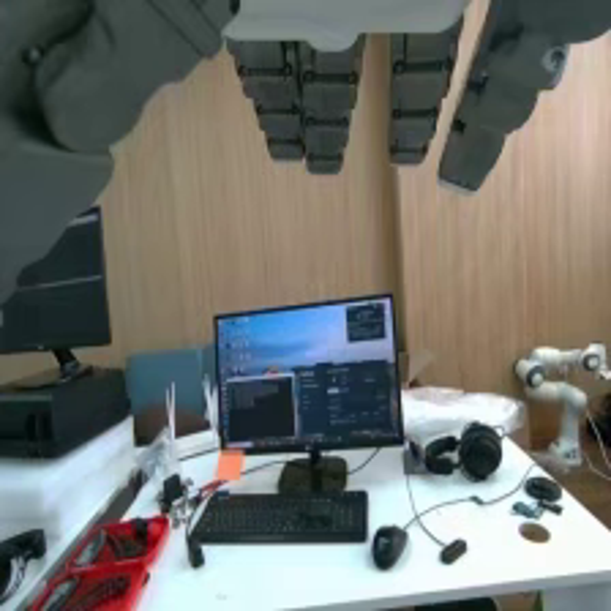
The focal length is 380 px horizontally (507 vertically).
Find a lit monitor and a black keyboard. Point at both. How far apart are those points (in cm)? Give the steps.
Lit monitor: pixel (306, 375), depth ≈ 107.8 cm
Black keyboard: pixel (279, 516), depth ≈ 93.9 cm
Difference in the image plane ≈ 25.9 cm
Depth difference = 107.8 − 93.9 = 13.9 cm
Straight-line distance = √(difference in the image plane² + depth difference²) = √(25.9² + 13.9²) = 29.4 cm
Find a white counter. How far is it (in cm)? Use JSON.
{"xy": [315, 579], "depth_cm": 76.3}
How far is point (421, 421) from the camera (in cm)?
108.3
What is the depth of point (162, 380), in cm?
253.0
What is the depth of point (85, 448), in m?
1.117
